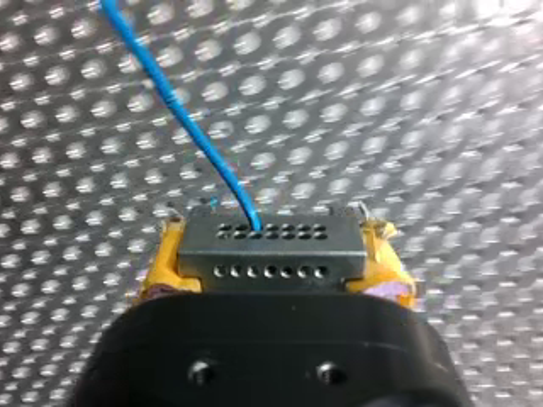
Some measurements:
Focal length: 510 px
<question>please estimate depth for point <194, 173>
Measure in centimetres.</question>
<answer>28.5 cm</answer>
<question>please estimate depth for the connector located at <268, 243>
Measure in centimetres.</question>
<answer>12.0 cm</answer>
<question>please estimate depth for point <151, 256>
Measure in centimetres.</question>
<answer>30.3 cm</answer>
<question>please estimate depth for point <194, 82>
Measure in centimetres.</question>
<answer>26.7 cm</answer>
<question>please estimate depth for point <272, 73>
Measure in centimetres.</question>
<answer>26.4 cm</answer>
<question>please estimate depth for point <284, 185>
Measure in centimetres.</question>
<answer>28.5 cm</answer>
